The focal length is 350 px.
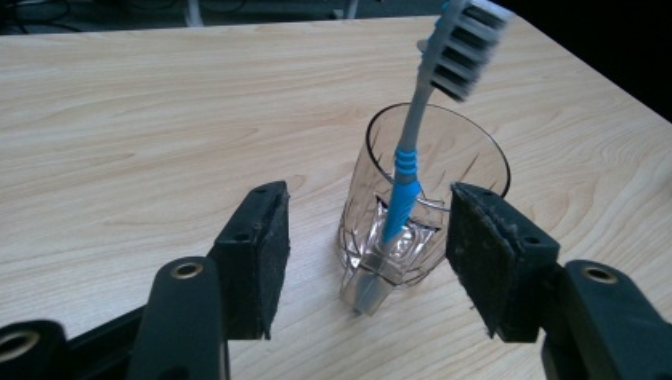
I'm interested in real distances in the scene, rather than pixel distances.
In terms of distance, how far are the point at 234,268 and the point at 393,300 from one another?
0.589ft

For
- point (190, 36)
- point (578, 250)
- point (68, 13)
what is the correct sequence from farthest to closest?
point (68, 13)
point (190, 36)
point (578, 250)

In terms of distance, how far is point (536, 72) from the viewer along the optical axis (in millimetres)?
478

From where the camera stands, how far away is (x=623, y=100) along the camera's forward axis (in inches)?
18.88

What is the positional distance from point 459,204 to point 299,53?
13.55 inches

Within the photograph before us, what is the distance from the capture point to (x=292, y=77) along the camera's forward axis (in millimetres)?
361

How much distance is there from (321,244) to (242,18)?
1758mm

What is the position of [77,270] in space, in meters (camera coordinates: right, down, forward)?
(-0.153, 0.048, 0.205)

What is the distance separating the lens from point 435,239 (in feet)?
0.557

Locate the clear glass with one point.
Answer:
[414, 217]

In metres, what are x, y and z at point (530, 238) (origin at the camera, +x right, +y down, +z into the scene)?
(0.041, 0.010, 0.073)

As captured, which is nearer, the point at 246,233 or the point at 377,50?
the point at 246,233

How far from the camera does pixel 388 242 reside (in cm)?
15.8

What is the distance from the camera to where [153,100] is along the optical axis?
0.302 m

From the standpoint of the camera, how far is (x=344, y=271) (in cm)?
23.8

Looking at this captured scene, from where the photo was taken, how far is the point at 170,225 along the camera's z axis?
0.234 metres

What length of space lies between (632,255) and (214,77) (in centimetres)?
41.3

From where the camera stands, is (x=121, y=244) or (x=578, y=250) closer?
(x=121, y=244)
